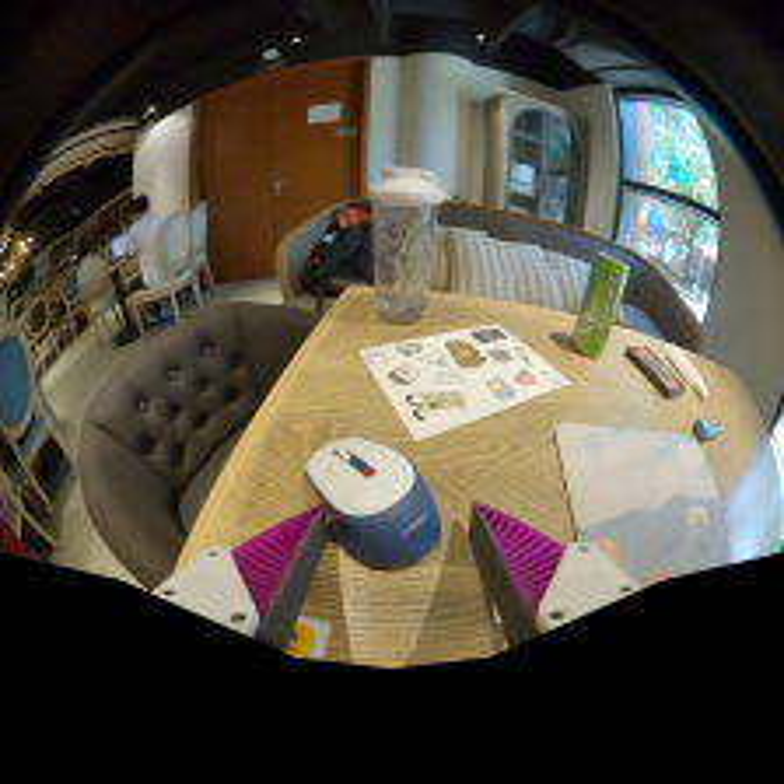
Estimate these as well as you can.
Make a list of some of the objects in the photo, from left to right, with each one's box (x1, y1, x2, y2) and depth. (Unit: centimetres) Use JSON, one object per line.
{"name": "brown leather armchair", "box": [77, 301, 318, 588], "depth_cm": 46.7}
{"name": "white wooden chair", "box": [130, 210, 203, 332], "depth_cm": 169.4}
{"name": "white wooden chair", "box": [189, 203, 214, 287], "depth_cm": 211.6}
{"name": "black backpack", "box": [301, 206, 374, 315], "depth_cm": 110.5}
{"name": "blue and white mouse", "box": [304, 438, 441, 567], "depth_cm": 15.4}
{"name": "white sticker sheet", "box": [360, 326, 570, 441], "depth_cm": 33.4}
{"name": "clear plastic cup", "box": [371, 168, 448, 322], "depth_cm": 31.8}
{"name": "striped cushion", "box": [448, 228, 564, 312], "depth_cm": 107.2}
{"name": "green can", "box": [574, 252, 630, 357], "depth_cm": 31.5}

